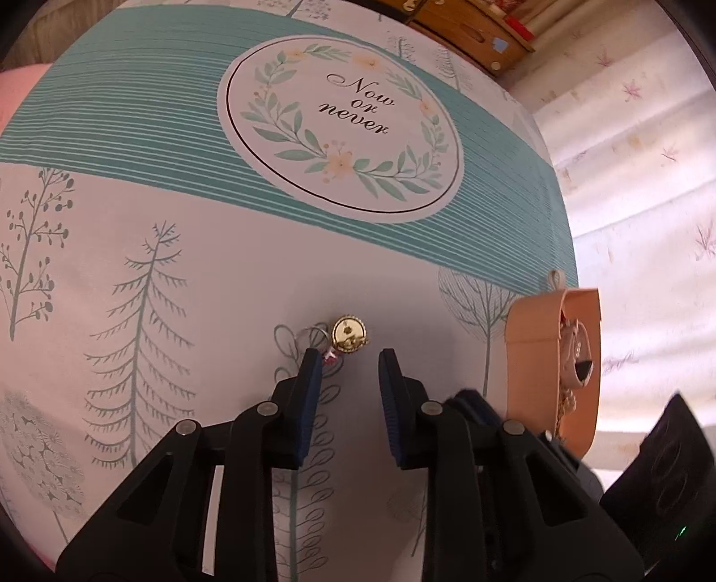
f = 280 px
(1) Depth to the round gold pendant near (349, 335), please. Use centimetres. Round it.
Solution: 13 cm
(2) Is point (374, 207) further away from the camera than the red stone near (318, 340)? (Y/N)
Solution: Y
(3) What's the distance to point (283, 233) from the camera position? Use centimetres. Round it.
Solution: 14 cm
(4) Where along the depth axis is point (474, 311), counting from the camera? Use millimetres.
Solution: 178 mm
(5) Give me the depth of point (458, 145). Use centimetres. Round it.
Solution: 21 cm
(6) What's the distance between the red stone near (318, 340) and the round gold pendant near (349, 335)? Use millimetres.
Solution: 16 mm
